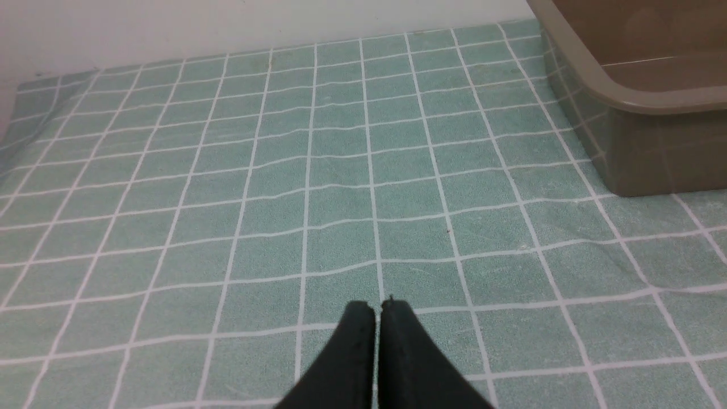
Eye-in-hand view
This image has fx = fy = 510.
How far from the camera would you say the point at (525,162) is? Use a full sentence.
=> From the viewpoint of this photo, the point at (525,162) is 36.6 centimeters away.
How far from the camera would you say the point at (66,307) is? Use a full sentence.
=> From the viewpoint of this photo, the point at (66,307) is 31.3 centimeters away.
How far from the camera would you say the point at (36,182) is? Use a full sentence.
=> From the viewpoint of this photo, the point at (36,182) is 42.1 centimeters away.
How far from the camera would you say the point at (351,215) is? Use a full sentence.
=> From the viewpoint of this photo, the point at (351,215) is 34.4 centimeters away.
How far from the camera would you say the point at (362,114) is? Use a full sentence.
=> From the viewpoint of this photo, the point at (362,114) is 44.0 centimeters away.
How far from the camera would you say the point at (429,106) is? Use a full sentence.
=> From the viewpoint of this photo, the point at (429,106) is 43.6 centimeters away.
